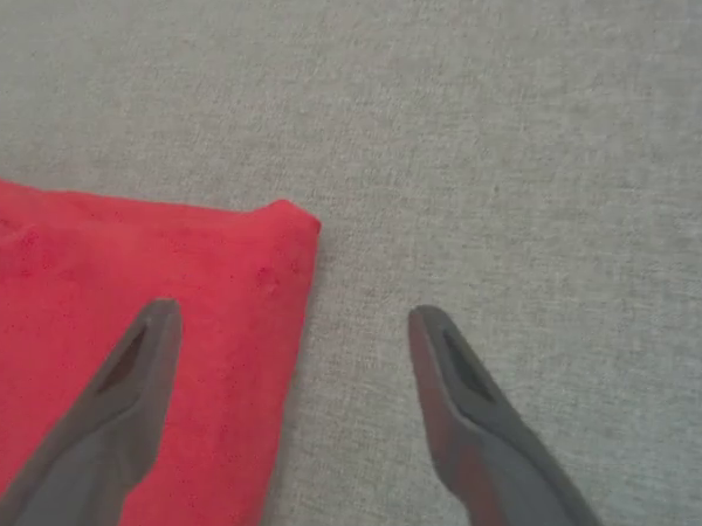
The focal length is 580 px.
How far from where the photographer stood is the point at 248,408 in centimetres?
17.3

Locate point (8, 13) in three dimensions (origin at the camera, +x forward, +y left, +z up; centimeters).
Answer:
(39.8, 25.2, 18.6)

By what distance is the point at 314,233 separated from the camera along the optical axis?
0.198 meters

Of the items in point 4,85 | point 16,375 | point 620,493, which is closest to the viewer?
point 620,493

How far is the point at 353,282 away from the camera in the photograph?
7.94 inches

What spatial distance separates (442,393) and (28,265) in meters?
0.177

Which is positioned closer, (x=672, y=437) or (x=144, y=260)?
(x=672, y=437)

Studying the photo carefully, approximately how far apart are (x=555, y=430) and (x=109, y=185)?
0.209 meters

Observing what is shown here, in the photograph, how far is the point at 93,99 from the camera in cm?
29.8

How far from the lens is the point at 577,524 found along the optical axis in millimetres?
69

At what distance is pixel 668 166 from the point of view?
0.192 meters

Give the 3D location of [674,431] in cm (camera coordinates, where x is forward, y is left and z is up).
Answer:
(15.8, -8.2, -4.3)

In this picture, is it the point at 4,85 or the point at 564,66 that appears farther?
the point at 4,85

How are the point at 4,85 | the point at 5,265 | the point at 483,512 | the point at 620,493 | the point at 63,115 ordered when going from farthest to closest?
the point at 4,85
the point at 63,115
the point at 5,265
the point at 620,493
the point at 483,512

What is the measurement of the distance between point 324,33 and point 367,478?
0.197 m

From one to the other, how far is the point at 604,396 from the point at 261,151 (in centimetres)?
15.4

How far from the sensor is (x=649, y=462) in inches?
6.16

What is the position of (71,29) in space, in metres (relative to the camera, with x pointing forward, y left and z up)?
(0.345, 0.175, 0.148)

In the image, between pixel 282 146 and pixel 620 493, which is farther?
pixel 282 146

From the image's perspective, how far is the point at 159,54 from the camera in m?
0.299

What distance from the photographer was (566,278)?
183 mm

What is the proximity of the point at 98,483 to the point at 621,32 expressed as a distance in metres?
0.230
